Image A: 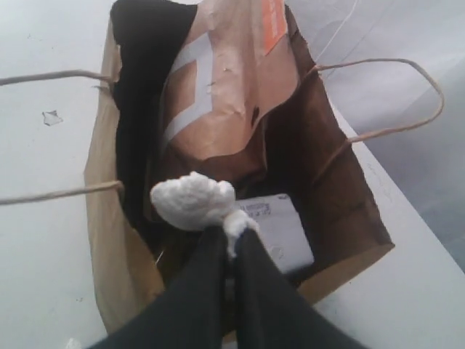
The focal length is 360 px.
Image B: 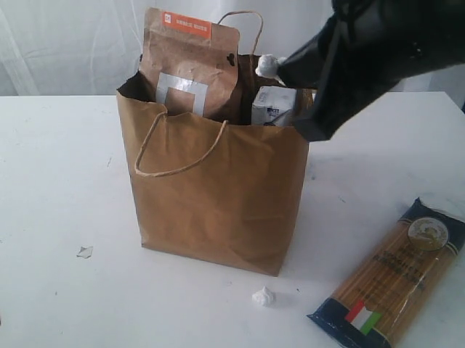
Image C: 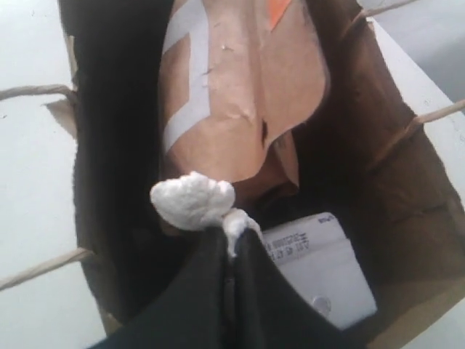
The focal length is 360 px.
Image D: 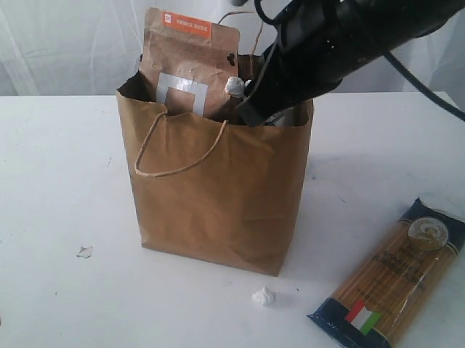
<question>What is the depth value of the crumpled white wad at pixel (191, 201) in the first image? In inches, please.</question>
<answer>4.6 inches</answer>
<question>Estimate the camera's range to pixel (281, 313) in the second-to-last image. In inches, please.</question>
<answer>2.8 inches</answer>
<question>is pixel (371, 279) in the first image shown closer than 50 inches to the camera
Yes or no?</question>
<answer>yes</answer>
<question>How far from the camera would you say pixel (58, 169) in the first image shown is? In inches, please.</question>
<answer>17.4 inches</answer>
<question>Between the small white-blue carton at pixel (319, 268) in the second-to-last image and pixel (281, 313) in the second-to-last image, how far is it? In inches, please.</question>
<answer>2.9 inches</answer>
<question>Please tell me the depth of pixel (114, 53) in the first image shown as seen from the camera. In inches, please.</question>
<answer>8.4 inches</answer>
